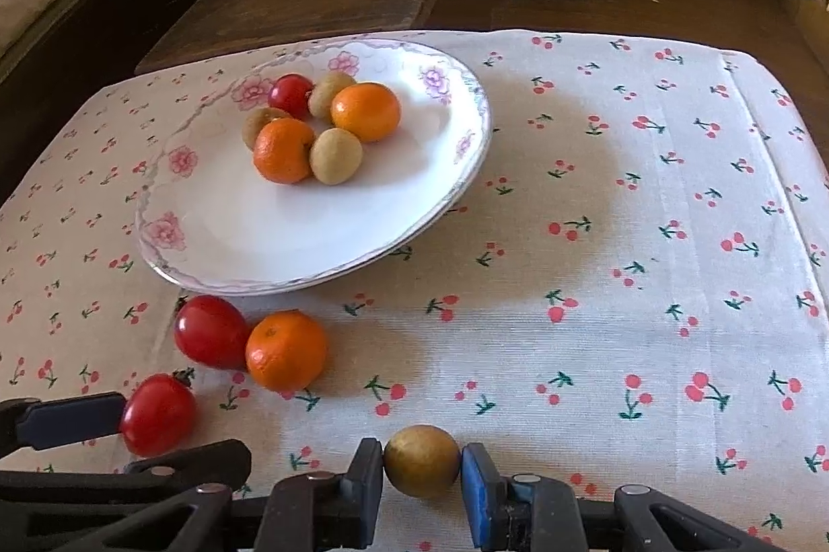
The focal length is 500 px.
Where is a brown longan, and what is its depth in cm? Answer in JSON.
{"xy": [421, 460], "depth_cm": 14.0}
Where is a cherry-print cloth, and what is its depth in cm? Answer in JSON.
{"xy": [650, 274], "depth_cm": 19.7}
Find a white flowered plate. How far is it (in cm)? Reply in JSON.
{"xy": [253, 247], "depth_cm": 23.4}
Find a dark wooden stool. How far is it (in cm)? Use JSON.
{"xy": [307, 5], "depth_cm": 36.5}
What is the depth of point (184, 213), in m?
0.243
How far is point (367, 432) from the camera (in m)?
0.189
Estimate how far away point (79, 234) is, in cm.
27.5
